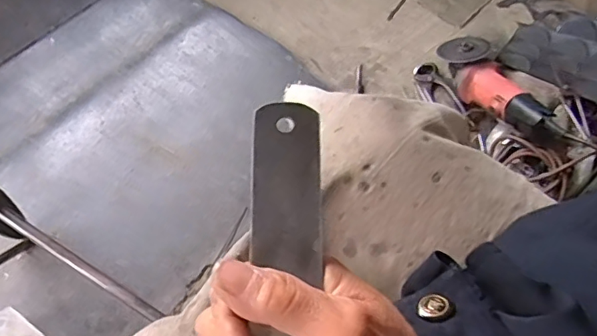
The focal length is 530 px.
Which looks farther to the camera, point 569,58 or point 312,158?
point 569,58

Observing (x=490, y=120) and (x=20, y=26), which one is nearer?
(x=490, y=120)

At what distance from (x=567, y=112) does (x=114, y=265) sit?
0.733 meters

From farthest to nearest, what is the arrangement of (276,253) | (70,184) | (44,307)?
(70,184)
(44,307)
(276,253)

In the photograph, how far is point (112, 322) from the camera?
79.4 centimetres

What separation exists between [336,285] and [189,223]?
2.167ft

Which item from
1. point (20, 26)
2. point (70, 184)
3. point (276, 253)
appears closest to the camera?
point (276, 253)

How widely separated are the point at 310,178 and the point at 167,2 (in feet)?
2.960

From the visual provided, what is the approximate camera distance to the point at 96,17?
1039mm

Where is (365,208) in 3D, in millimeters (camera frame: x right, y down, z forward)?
(53, 32, 422)

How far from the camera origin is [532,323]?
0.796 ft

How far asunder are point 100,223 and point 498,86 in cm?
67.5

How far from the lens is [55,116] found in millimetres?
957

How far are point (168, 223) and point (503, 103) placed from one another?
1.839 ft

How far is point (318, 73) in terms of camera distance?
0.984 m

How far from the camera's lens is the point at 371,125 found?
0.442 m

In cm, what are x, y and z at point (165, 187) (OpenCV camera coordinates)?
(-22.8, 3.3, 89.8)

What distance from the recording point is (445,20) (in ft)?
3.287

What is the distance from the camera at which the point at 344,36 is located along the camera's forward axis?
3.343 ft

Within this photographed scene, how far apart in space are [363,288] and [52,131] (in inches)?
33.70

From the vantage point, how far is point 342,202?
432 mm

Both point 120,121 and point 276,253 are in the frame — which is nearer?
point 276,253

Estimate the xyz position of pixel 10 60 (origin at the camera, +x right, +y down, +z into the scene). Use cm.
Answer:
(-54.7, -20.3, 98.4)
